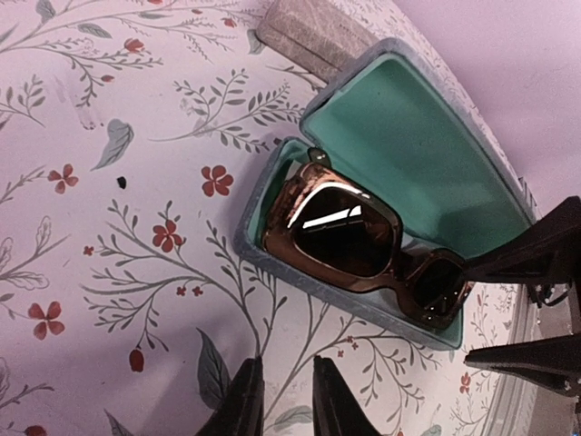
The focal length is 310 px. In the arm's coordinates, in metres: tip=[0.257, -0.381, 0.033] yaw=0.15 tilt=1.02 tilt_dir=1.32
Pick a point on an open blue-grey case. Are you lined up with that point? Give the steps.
Open blue-grey case: at (408, 154)
Going straight down, the gripper lands at: (251, 366)
Gap right in the picture ~ 0.063 m
Gap up in the picture ~ 0.100 m
Picture right, in the arm's axes = (cos(yaw), sin(yaw)) = (cos(0.15), sin(0.15)) = (0.989, 0.149)
Picture up, in the arm's axes = (-sin(yaw), cos(yaw)) = (-0.149, 0.989)
Move = gap right * picture right + gap up * picture up = 0.063 * (0.989, 0.149) + 0.100 * (-0.149, 0.989) = (0.047, 0.108) m
Target = tip + move = (0.257, -0.381) + (0.047, 0.108) = (0.304, -0.273) m
Distance to move = sqrt(0.047**2 + 0.108**2) = 0.118 m
Lined up (within 0.02 m)? 0.118 >= 0.02, so no
